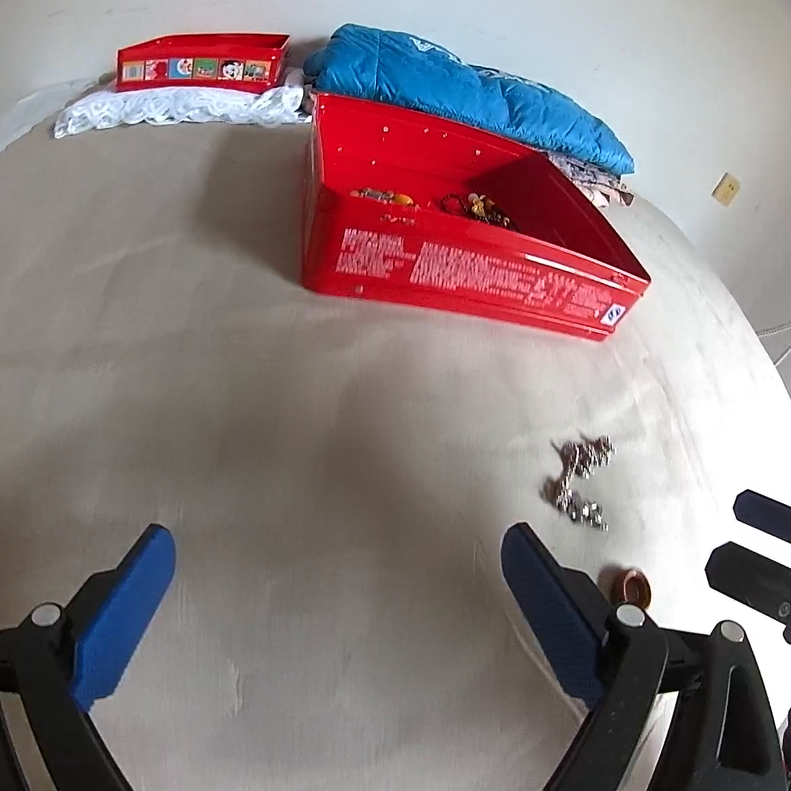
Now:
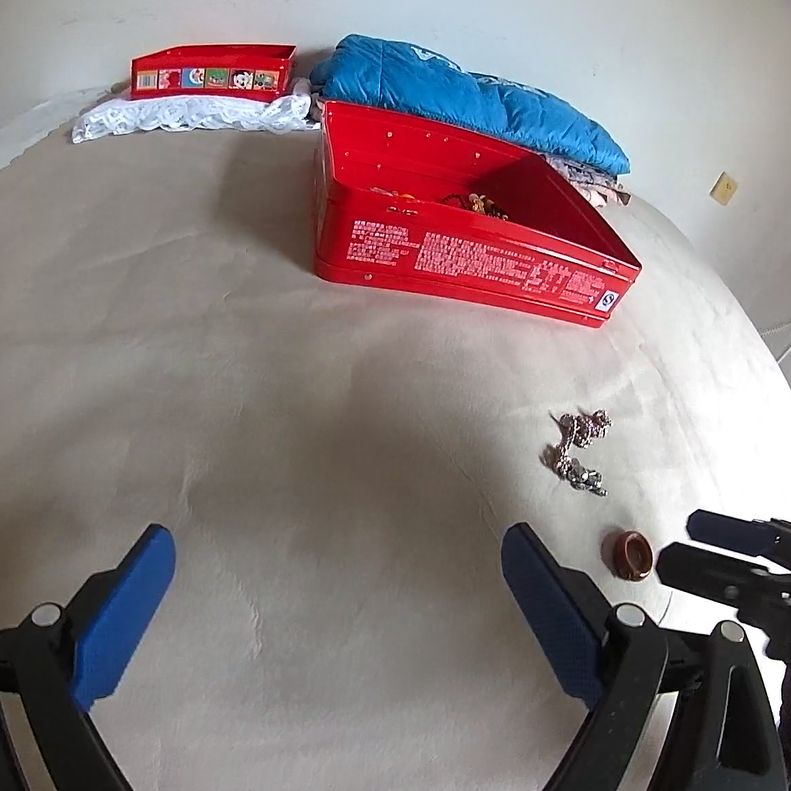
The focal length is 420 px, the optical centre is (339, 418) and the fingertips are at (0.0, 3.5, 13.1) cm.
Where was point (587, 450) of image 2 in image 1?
[588, 481]
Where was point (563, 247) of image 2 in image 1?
[569, 259]
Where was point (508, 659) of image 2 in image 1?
[497, 710]
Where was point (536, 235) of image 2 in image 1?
[541, 246]
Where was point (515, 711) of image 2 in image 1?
[502, 758]
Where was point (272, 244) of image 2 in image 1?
[258, 252]
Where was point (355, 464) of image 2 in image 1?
[344, 502]
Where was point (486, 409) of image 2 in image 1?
[483, 441]
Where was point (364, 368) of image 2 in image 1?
[354, 393]
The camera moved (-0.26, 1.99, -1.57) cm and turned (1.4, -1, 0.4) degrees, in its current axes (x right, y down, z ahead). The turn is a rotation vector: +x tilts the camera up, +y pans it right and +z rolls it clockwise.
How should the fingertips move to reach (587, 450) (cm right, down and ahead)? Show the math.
Match in image 1: (588, 481)
Lens distortion: too large to triangulate
Depth ≈ 22.1 cm
Right of the camera ≈ 15.0 cm
Down from the camera ≈ 2.0 cm
From the fingertips = (right, down, depth) - fingertips = (15.0, 2.0, 22.1) - (0.0, 3.5, 13.1) = (15.0, -1.5, 9.0) cm
Between the fingers? no
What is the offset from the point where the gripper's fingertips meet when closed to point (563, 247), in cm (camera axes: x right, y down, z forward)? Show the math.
Match in image 1: (569, 259)
Lens distortion: too large to triangulate
Depth ≈ 23.5 cm
Right of the camera ≈ 15.0 cm
Down from the camera ≈ -11.4 cm
From the fingertips = (right, down, depth) - fingertips = (15.0, -11.4, 23.5) - (0.0, 3.5, 13.1) = (15.0, -14.9, 10.4) cm
Between the fingers? no
